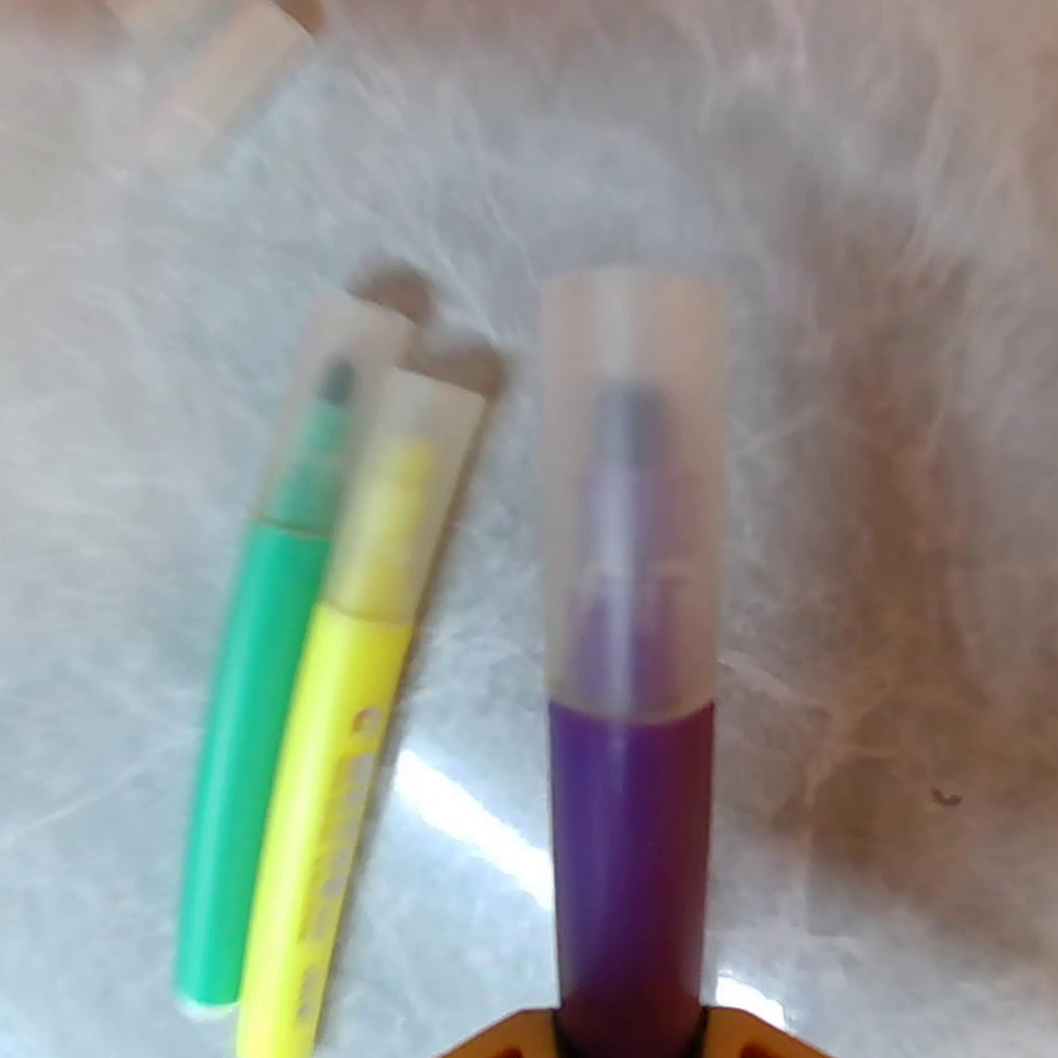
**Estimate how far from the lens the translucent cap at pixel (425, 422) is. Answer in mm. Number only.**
118

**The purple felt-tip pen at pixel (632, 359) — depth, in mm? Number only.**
65

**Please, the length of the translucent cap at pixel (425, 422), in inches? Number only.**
1.4

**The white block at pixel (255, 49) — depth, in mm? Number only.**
125

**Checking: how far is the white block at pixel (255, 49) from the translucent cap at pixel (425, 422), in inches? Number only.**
3.6

